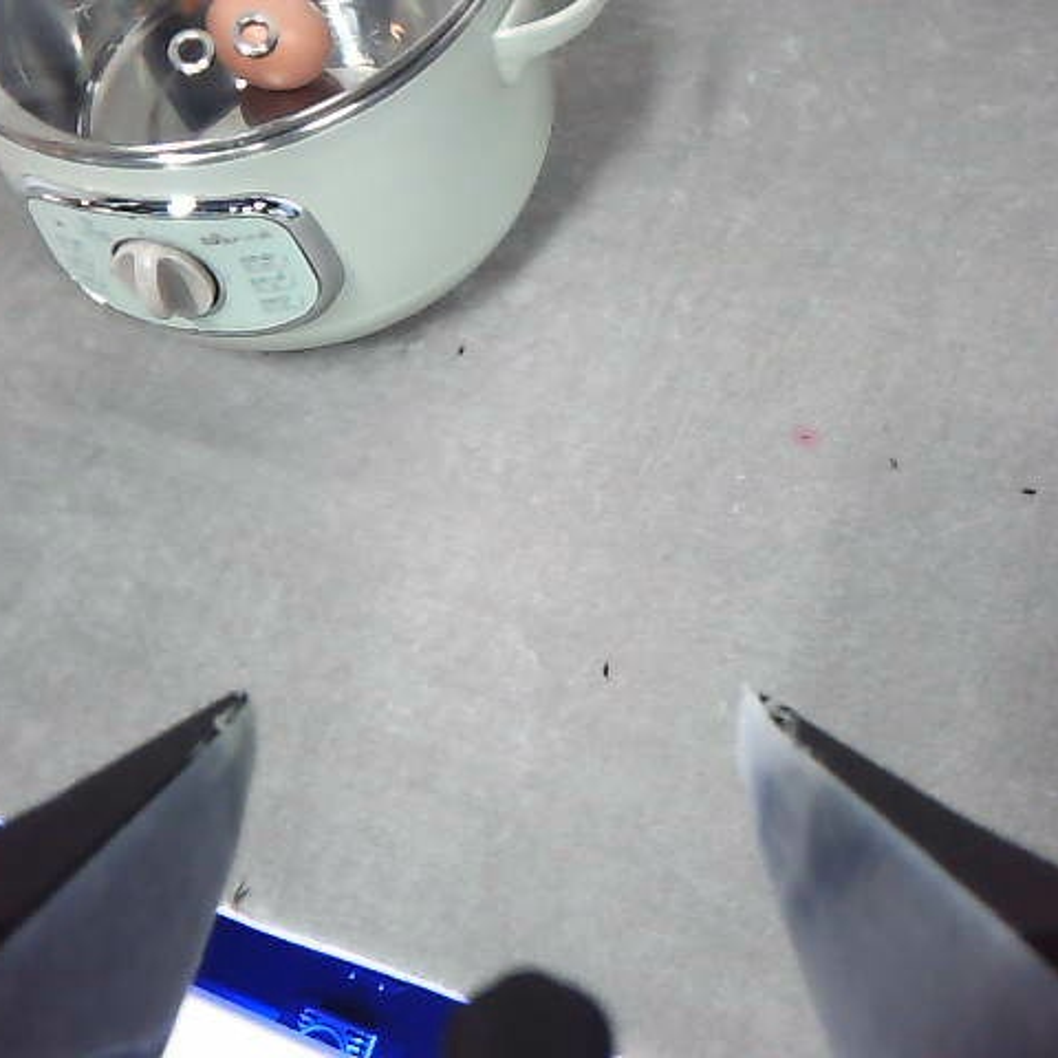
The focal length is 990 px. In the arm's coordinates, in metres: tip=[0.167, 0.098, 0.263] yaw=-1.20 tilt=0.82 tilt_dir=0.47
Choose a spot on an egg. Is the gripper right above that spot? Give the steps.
Egg: pixel (274, 42)
Where the gripper would land: (575, 899)
Gap right in the image ≈ -0.120 m
Gap up in the image ≈ 0.333 m
Image right, in the arm's axes = (cos(yaw), sin(yaw)) = (cos(-1.20), sin(-1.20)) = (0.362, -0.932)
Image up, in the arm's axes = (-sin(yaw), cos(yaw)) = (0.932, 0.362)
Move = gap right · image right + gap up · image up = -0.120 · (0.362, -0.932) + 0.333 · (0.932, 0.362) = (0.267, 0.232) m
Target = tip + move = (0.167, 0.098) + (0.267, 0.232) = (0.434, 0.330) m
Distance to move = √(0.267² + 0.232²) = 0.354 m
Lined up (within 0.02 m)? 0.354 ≥ 0.02, so no
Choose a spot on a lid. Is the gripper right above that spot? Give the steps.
Lid: pixel (124, 82)
Where the gripper would land: (575, 899)
Gap right in the image ≈ -0.203 m
Gap up in the image ≈ 0.350 m
Image right, in the arm's axes = (cos(yaw), sin(yaw)) = (cos(-1.20), sin(-1.20)) = (0.362, -0.932)
Image up, in the arm's axes = (-sin(yaw), cos(yaw)) = (0.932, 0.362)
Move = gap right · image right + gap up · image up = -0.203 · (0.362, -0.932) + 0.350 · (0.932, 0.362) = (0.253, 0.316) m
Target = tip + move = (0.167, 0.098) + (0.253, 0.316) = (0.420, 0.414) m
Distance to move = √(0.253² + 0.316²) = 0.405 m
Lined up (within 0.02 m)? 0.405 ≥ 0.02, so no
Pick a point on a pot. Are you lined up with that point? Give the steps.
Pot: pixel (230, 210)
Where the gripper would land: (575, 899)
Gap right in the image ≈ -0.117 m
Gap up in the image ≈ 0.220 m
Image right, in the arm's axes = (cos(yaw), sin(yaw)) = (cos(-1.20), sin(-1.20)) = (0.362, -0.932)
Image up, in the arm's axes = (-sin(yaw), cos(yaw)) = (0.932, 0.362)
Move = gap right · image right + gap up · image up = -0.117 · (0.362, -0.932) + 0.220 · (0.932, 0.362) = (0.163, 0.189) m
Target = tip + move = (0.167, 0.098) + (0.163, 0.189) = (0.330, 0.287) m
Distance to move = √(0.163² + 0.189²) = 0.250 m
Lined up (within 0.02 m)? 0.250 ≥ 0.02, so no
